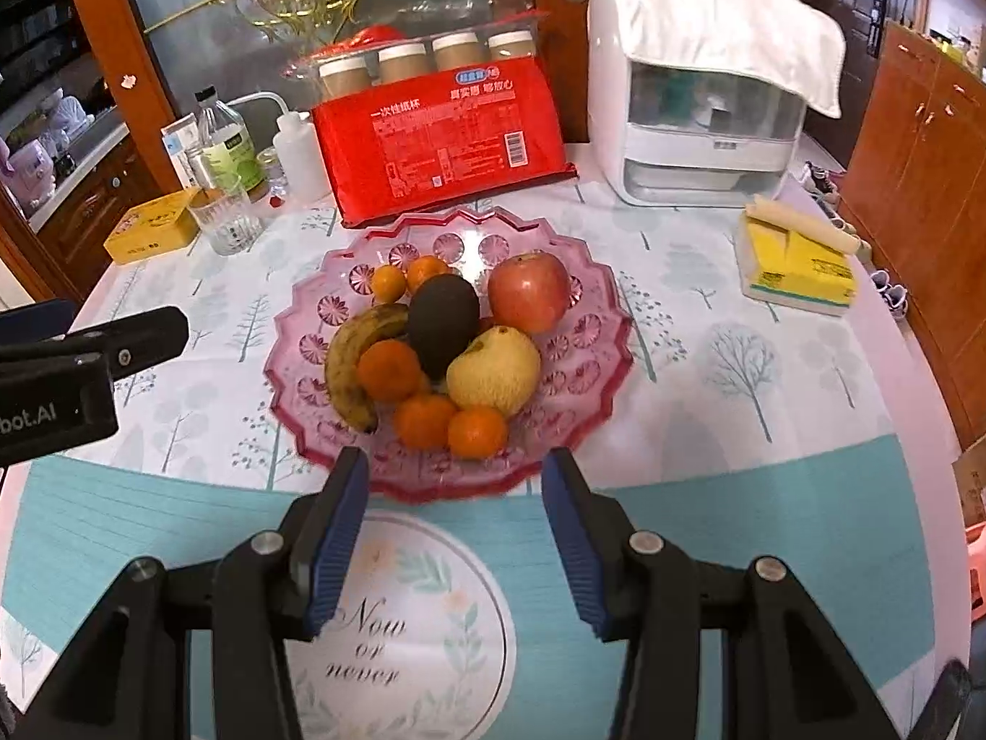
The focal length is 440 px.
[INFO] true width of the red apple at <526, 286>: 63 mm
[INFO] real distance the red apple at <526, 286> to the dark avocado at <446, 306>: 63 mm
